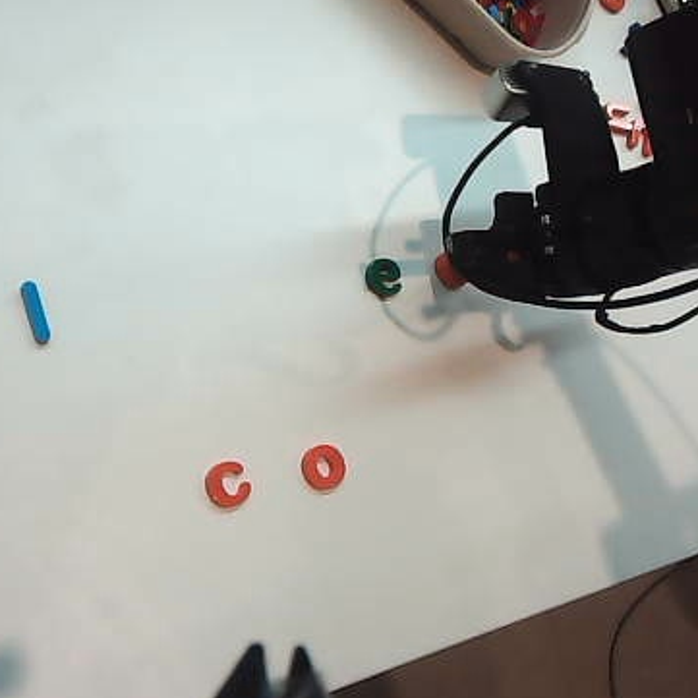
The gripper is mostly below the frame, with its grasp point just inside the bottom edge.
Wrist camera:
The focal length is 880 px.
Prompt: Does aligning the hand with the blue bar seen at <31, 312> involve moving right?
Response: no

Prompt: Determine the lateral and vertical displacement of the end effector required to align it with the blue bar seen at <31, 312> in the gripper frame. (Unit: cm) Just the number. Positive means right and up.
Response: (-15.7, -12.5)

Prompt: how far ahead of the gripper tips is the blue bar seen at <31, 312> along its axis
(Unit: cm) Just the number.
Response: 31.9

